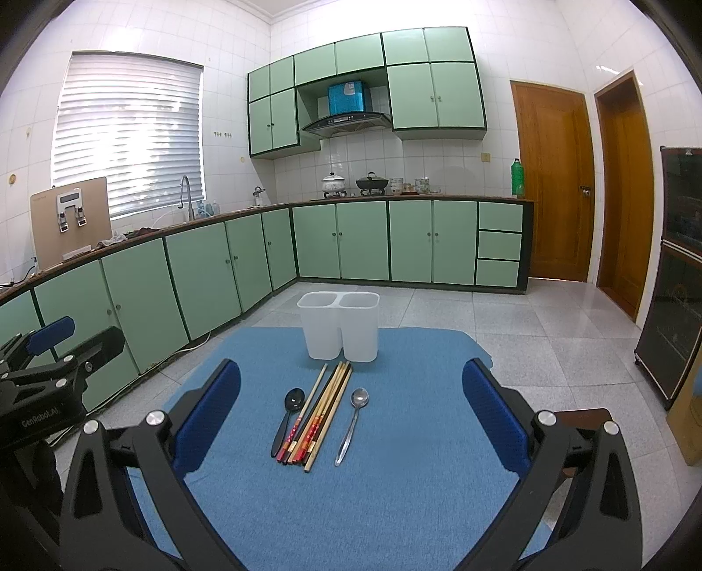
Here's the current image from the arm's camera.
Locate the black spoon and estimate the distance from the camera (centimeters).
<287, 415>, 38.0 centimeters

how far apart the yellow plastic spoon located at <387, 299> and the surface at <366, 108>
No yellow plastic spoon in this image

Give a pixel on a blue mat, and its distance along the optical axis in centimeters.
<417, 439>, 33.0 centimeters

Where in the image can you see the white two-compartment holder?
<338, 325>

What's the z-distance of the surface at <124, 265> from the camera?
102.3 centimeters

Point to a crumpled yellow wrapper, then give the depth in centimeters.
Not in view

